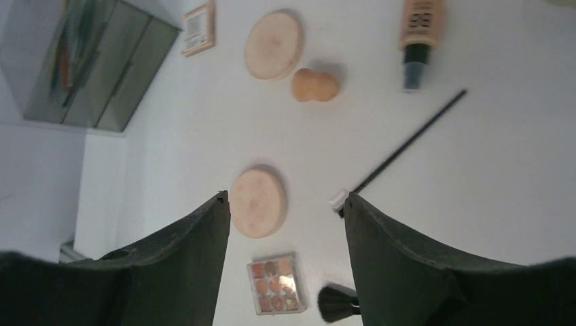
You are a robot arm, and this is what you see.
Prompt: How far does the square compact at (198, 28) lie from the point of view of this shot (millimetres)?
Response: 466mm

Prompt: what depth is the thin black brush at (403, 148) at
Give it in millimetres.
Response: 293mm

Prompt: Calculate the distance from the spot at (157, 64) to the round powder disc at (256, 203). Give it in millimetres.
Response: 333mm

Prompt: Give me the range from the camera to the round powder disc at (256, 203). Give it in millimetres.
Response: 380mm

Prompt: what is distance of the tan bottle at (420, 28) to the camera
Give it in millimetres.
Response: 260mm

